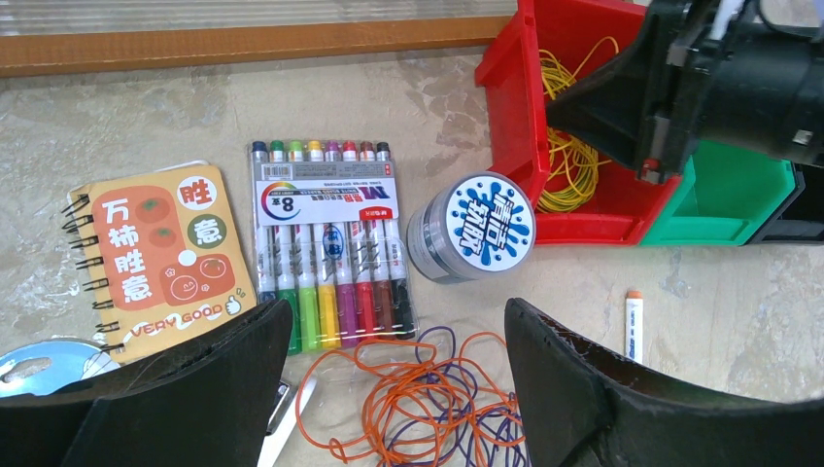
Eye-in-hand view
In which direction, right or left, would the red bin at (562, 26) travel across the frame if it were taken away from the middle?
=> right
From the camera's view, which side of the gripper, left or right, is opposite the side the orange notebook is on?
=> right
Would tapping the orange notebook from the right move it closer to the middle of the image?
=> no
